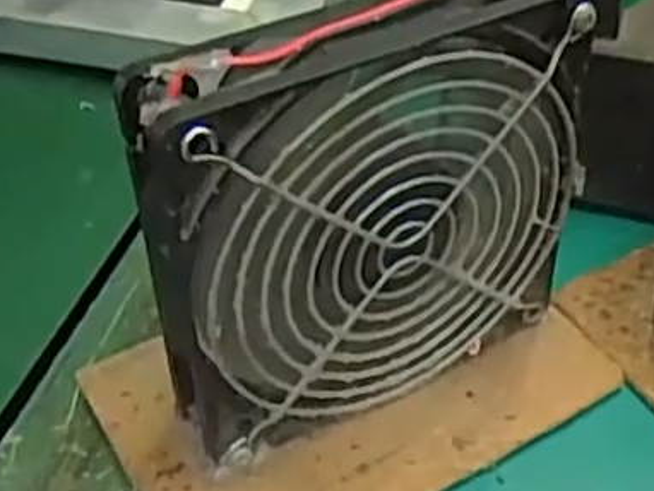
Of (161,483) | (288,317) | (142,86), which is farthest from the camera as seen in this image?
(161,483)

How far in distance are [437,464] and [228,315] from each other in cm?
8.4

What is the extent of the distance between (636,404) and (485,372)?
4.7 cm

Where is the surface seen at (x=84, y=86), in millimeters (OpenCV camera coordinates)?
(-103, -68, 459)

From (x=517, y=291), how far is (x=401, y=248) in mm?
57

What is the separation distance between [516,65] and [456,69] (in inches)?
0.81

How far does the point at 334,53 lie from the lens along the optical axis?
23.5 cm

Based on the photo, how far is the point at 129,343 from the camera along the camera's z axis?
337 millimetres

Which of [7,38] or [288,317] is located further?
[7,38]

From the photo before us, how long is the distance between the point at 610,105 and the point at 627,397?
3.99 inches

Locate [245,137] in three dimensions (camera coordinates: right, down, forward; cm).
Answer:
(-1.7, -2.3, 23.0)

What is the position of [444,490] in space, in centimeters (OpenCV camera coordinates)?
(3.3, 7.0, 29.1)

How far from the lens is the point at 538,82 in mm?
262

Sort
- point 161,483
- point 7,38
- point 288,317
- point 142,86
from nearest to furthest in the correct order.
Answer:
point 142,86, point 288,317, point 161,483, point 7,38

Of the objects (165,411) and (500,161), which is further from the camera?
(165,411)

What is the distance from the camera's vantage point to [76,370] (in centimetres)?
33.1

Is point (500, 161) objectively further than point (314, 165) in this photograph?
Yes

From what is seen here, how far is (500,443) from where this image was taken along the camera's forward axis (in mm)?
301

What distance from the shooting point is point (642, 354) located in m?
0.327

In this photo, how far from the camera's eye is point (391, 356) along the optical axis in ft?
0.983

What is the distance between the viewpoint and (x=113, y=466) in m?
0.304

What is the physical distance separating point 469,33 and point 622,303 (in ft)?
0.452

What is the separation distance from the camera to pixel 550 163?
287 mm
